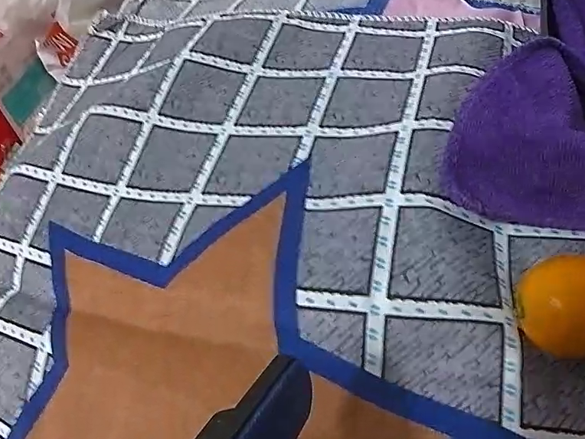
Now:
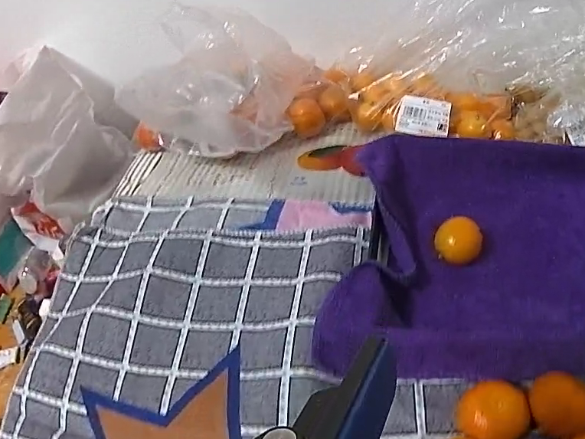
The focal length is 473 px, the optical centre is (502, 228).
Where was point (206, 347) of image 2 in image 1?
[254, 160]
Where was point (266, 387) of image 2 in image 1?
[355, 222]
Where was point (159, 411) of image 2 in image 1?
[159, 258]
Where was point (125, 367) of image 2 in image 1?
[120, 191]
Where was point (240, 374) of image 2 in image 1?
[307, 201]
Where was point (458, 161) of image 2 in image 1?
out of view
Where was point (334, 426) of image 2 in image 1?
on the gripper
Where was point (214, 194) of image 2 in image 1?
out of view
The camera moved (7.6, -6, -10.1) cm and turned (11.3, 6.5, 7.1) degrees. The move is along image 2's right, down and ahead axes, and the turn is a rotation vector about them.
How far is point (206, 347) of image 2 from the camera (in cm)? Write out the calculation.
Same point in image 1: (254, 160)
Lens distortion: too large to triangulate
Estimated depth ~ 26.2 cm
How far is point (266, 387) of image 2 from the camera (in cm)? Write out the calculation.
Same point in image 1: (355, 222)
Lens distortion: too large to triangulate
Estimated depth ~ 24.7 cm
